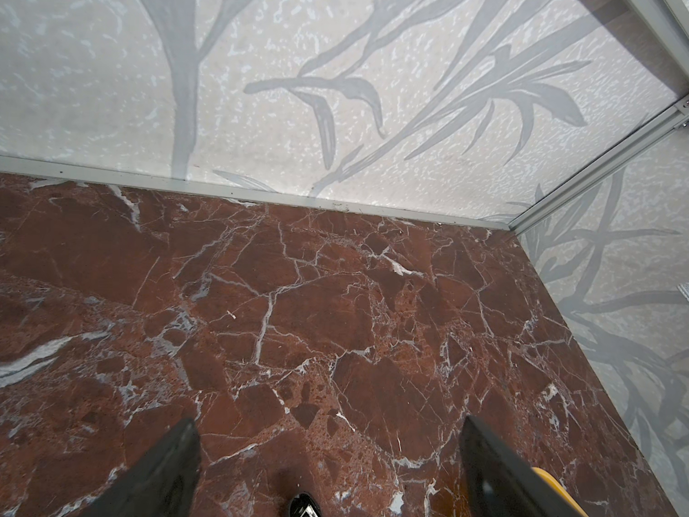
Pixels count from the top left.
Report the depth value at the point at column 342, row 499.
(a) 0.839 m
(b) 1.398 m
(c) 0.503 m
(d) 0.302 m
d
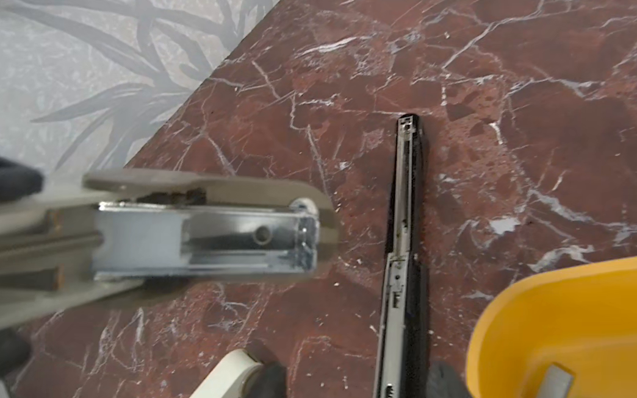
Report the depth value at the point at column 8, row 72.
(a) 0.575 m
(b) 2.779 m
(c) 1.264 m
a
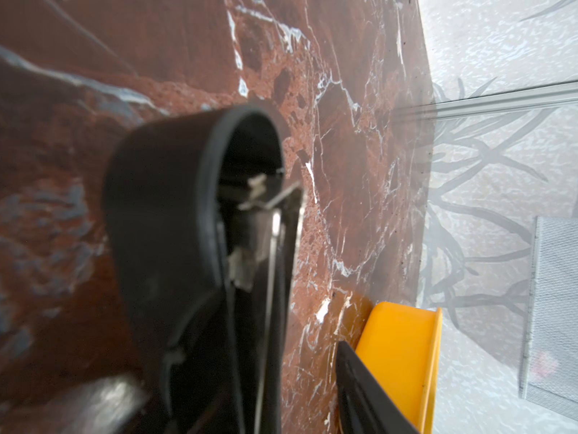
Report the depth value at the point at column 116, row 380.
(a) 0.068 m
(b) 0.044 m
a
